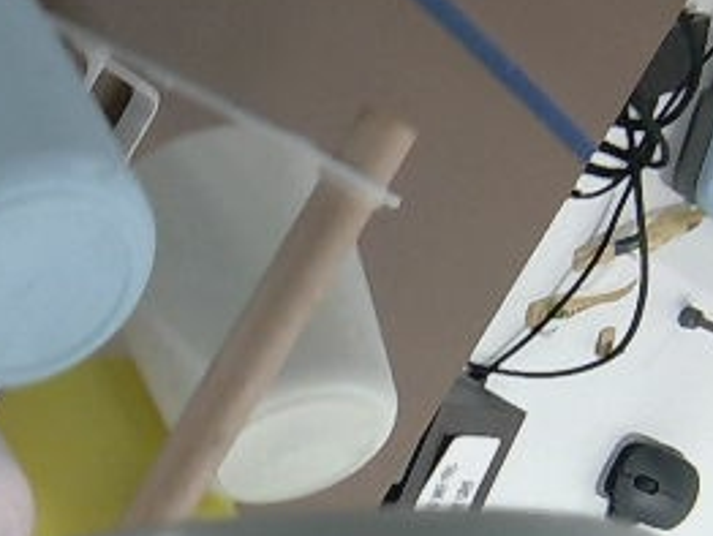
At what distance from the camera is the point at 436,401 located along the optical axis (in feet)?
2.027

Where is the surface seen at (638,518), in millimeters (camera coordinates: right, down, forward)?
(217, 194, 982)

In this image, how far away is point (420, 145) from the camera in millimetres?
540

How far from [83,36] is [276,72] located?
90 millimetres

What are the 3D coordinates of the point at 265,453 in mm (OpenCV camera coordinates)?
(-23, 46, 313)

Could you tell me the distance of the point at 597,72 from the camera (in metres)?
0.598

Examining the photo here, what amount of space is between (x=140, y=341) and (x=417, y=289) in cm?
26.0

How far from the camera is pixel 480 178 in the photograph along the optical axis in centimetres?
57.3

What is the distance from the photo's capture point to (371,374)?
0.320 m

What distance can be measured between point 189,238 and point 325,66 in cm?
17.9

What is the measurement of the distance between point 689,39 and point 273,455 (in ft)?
1.788

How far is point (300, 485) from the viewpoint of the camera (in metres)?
0.329

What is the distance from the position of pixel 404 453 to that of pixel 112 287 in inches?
14.97

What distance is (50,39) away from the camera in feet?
0.898

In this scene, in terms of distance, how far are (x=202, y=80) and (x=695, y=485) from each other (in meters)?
0.676

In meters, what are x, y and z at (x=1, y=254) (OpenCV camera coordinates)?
(-0.067, -0.003, 0.234)

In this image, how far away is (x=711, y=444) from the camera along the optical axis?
42.01 inches

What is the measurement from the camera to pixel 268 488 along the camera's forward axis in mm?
324
